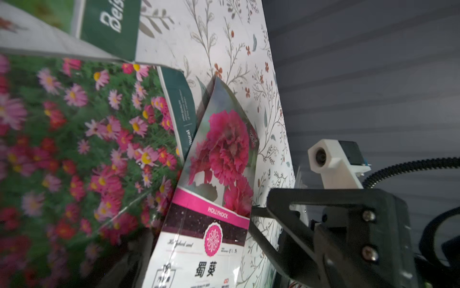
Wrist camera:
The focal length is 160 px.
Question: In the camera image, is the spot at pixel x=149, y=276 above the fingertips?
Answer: no

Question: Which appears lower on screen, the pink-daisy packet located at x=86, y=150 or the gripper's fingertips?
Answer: the gripper's fingertips

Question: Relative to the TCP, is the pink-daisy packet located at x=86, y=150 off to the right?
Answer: no

